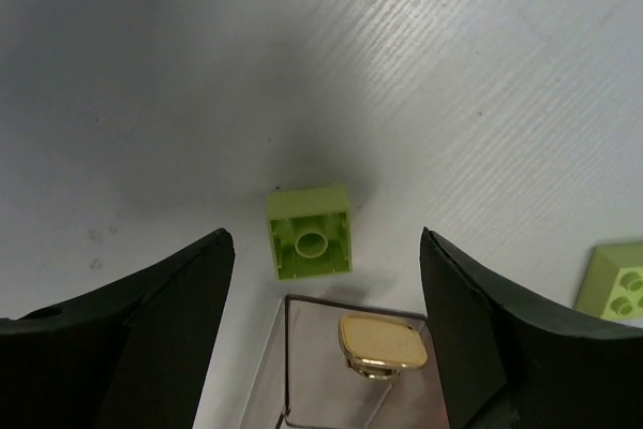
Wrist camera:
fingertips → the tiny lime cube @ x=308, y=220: 2.0 cm
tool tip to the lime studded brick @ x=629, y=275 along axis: 1.6 cm
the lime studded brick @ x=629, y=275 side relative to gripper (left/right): right
